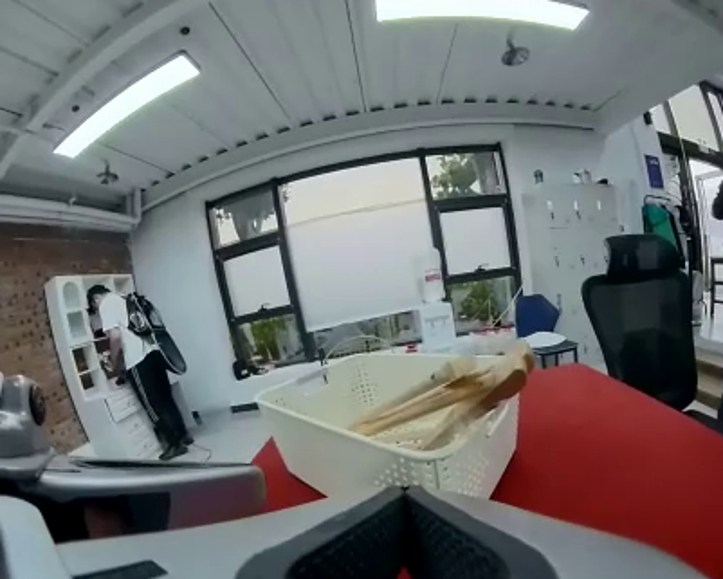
Seen from the camera, the point at [431, 163] lies at a depth of 3.07 m.
Of the point at [311, 327] and the container located at [374, 446], the one nearer the lens is the container located at [374, 446].
Looking through the camera, the point at [630, 278] is about 0.73 m away.
The depth of the point at [448, 237] is 3.05 m.
The vector from the point at [547, 431] to the container located at [374, 446] has a length of 0.34 m.
Seen from the camera, the point at [603, 132] lies further off than the point at [547, 431] by about 2.12 m.
